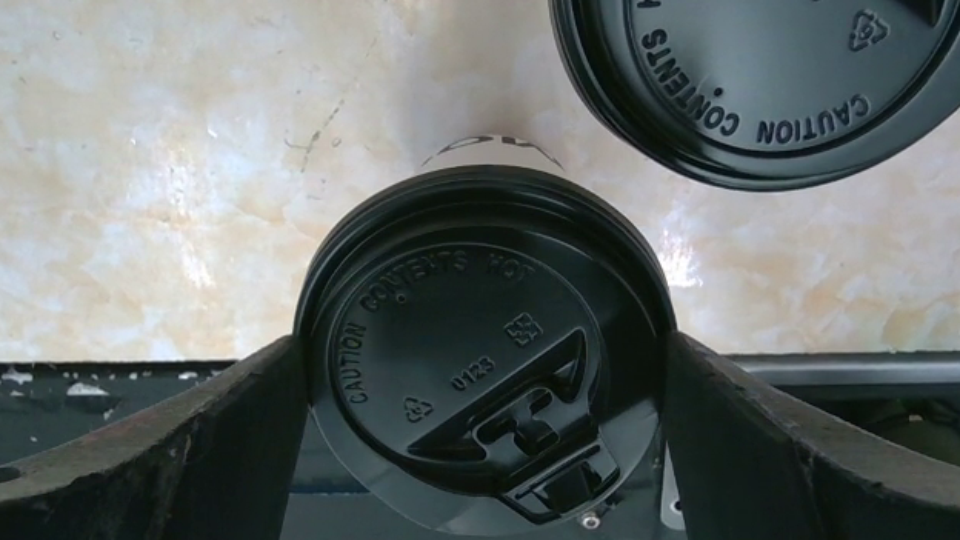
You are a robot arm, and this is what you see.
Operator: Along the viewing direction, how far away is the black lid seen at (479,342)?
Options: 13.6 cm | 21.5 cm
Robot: 13.6 cm
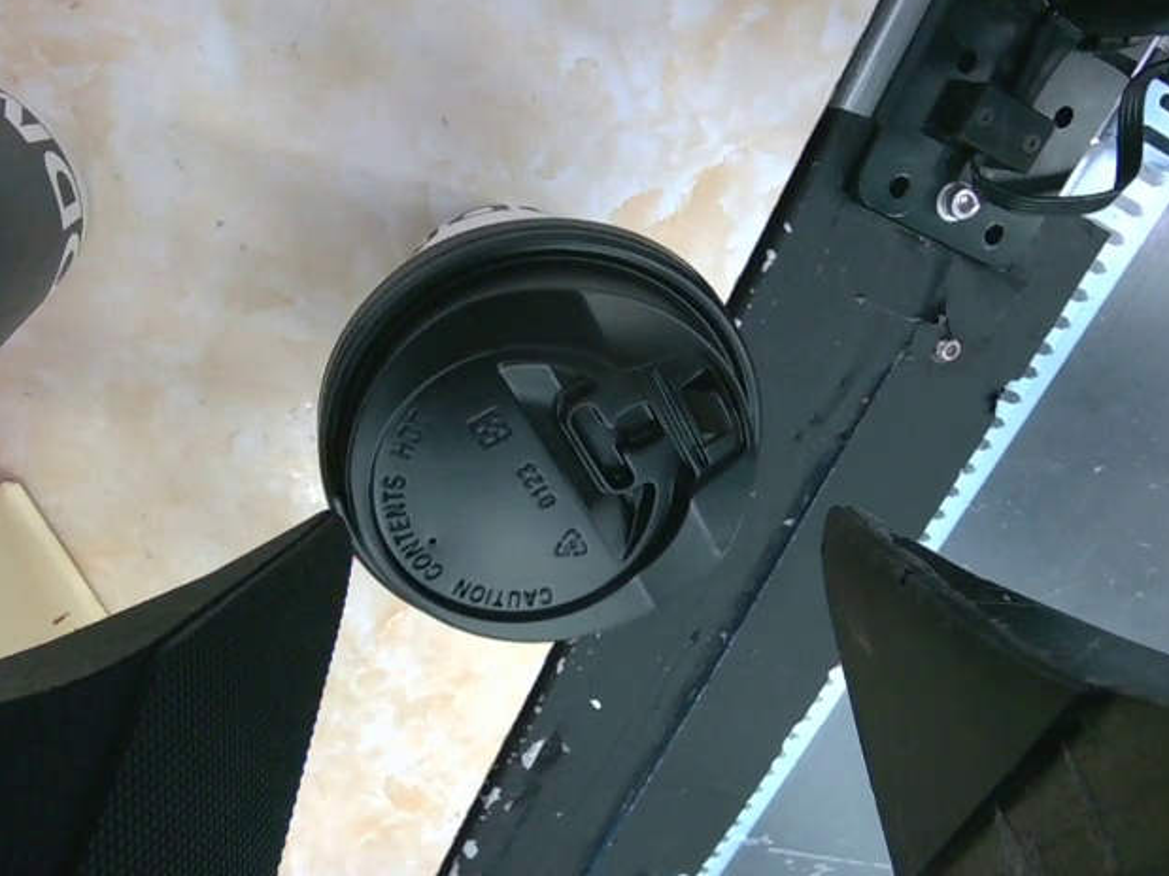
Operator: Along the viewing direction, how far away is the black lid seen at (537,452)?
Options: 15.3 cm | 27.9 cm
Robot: 15.3 cm
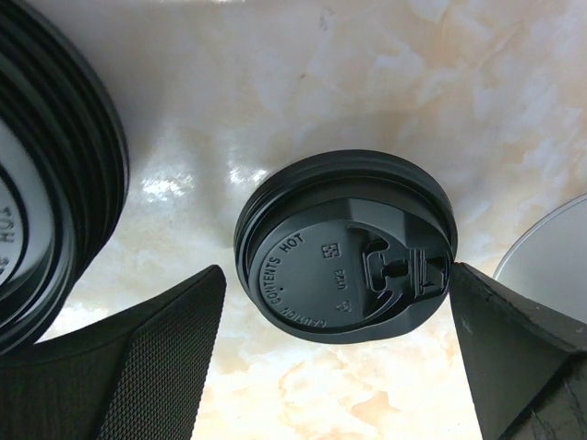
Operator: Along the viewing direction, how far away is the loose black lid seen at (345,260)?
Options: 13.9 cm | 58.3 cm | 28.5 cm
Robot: 13.9 cm
